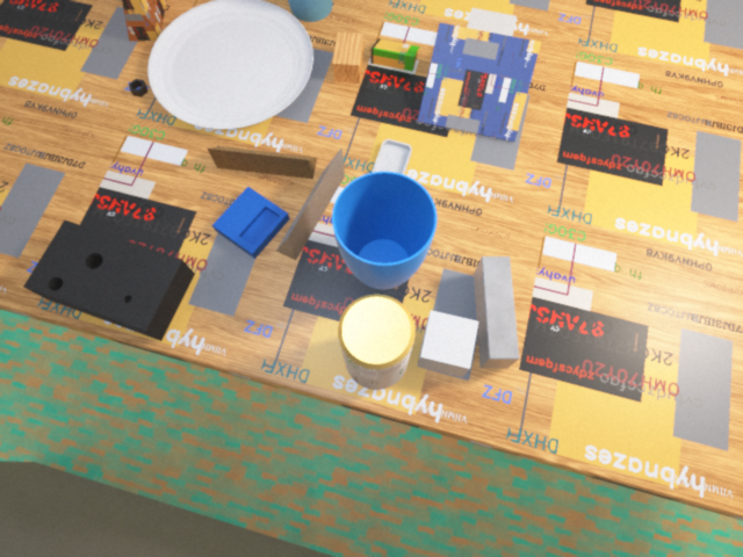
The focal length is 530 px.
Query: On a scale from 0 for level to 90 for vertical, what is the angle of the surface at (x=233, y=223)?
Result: about 0 deg
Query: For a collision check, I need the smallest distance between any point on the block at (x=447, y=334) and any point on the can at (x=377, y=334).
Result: about 11 mm
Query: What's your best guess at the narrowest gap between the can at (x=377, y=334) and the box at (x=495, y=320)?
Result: about 76 mm
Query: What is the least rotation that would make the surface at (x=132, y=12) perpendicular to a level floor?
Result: about 0 deg
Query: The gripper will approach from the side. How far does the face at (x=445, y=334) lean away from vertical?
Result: about 90 deg
